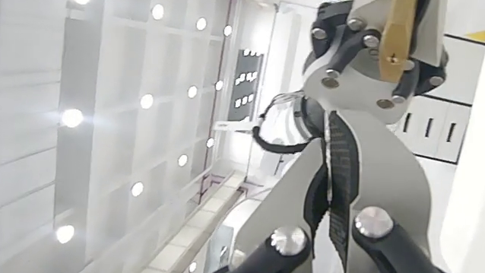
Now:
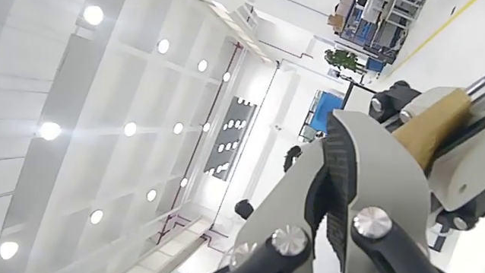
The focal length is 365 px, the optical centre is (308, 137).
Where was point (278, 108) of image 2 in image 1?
[285, 53]
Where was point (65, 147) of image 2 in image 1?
[90, 130]
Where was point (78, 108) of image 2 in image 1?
[92, 90]
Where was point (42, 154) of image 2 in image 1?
[71, 141]
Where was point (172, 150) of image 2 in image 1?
[191, 113]
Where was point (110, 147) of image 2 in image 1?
[133, 122]
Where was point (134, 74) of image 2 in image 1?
[137, 46]
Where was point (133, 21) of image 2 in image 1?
out of view
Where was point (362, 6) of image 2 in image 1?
out of view
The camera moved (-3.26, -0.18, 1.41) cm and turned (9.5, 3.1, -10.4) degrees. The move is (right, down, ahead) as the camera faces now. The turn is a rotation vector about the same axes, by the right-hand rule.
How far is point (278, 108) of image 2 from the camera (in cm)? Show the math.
Match in image 1: (285, 53)
Lens distortion: small
Corrected for the turn = (285, 53) rotated by (-9.5, -3.1, 10.4) degrees = (276, 110)
Shift in x = 276 - 278 = -2 px, too small to triangulate
Estimated depth ≈ 658.9 cm
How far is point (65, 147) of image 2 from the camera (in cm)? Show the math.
Match in image 1: (90, 130)
Lens distortion: too large to triangulate
Estimated depth ≈ 367.2 cm
